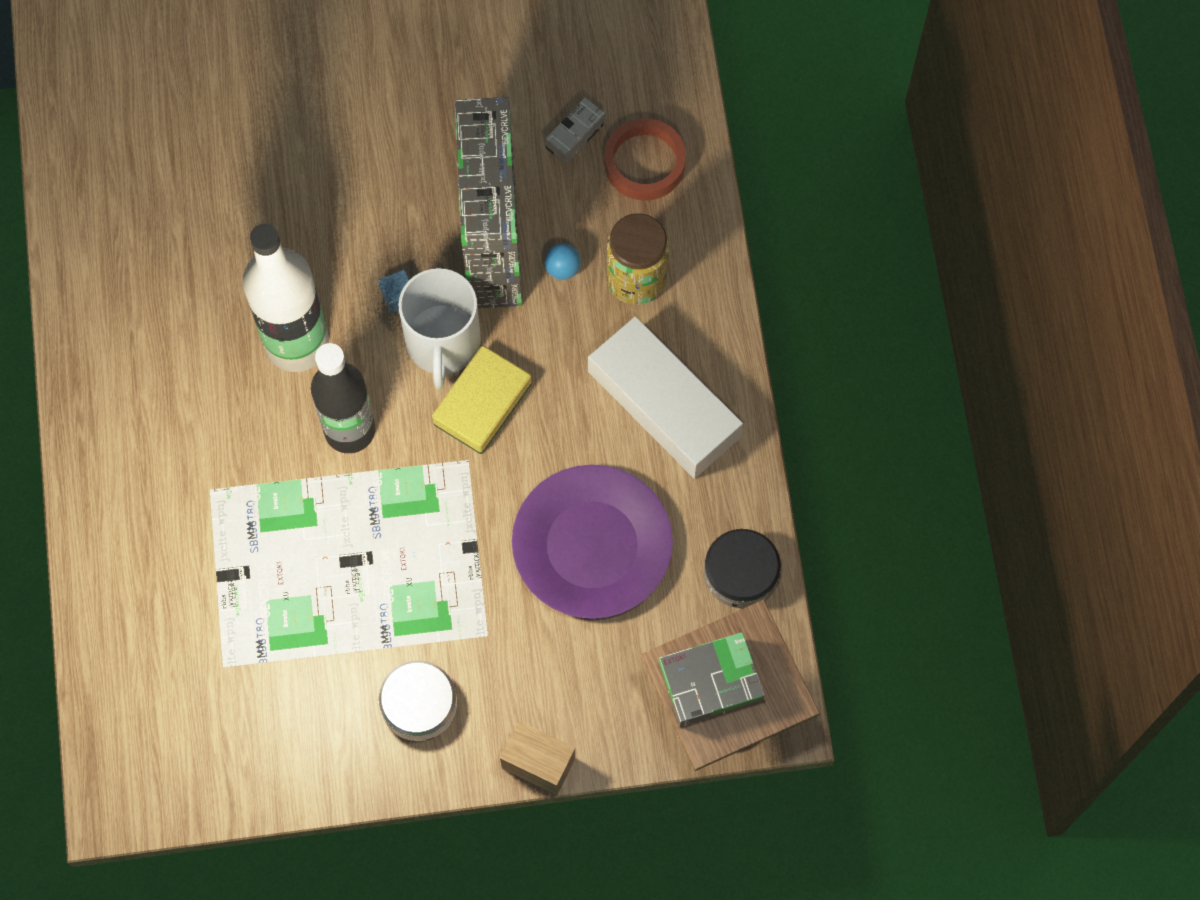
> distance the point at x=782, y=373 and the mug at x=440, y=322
2.7 feet
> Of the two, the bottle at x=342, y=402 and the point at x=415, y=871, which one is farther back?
the point at x=415, y=871
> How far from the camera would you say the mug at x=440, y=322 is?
9.7 feet
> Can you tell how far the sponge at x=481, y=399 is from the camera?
9.5 feet
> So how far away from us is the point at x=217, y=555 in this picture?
9.4 feet
